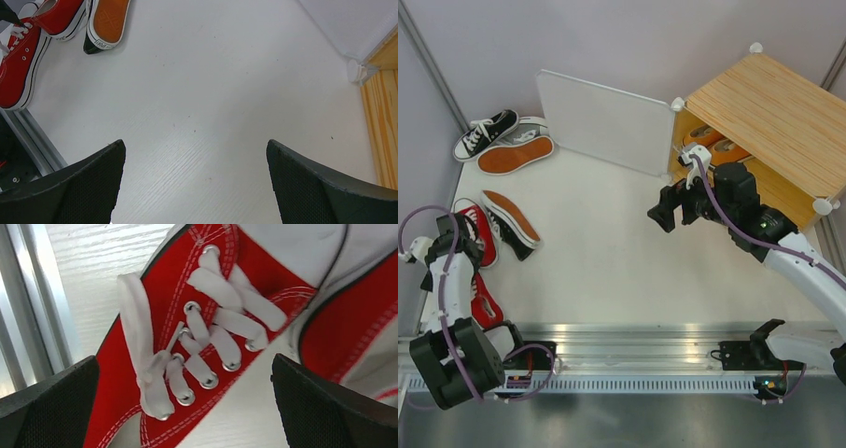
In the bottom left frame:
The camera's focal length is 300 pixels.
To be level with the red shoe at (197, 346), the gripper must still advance 16 millimetres.
